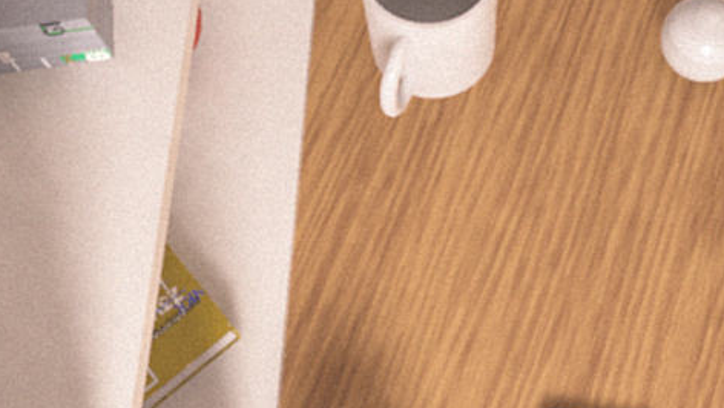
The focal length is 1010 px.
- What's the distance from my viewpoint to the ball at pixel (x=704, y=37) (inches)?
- 23.8 in.
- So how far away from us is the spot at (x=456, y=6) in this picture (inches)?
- 26.9 in.
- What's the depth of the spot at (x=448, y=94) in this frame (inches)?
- 26.1 in.
